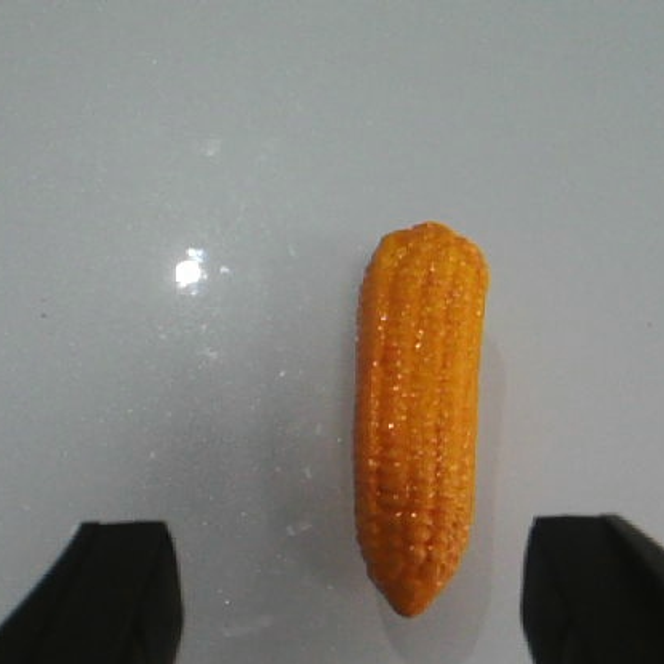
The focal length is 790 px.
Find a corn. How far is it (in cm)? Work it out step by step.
Position in the image: (424, 284)
Opposite edges: (403, 613), (427, 223)
Size in pixels = √((427 - 403)² + (613 - 223)²) = 391 px
True size ≈ 13.4 cm
Depth = focal length × true size / size in pixels = 790 × 13.4 / 391 = 27.1 cm
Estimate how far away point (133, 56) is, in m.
0.371
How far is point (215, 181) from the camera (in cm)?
34.2
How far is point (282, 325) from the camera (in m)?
0.313
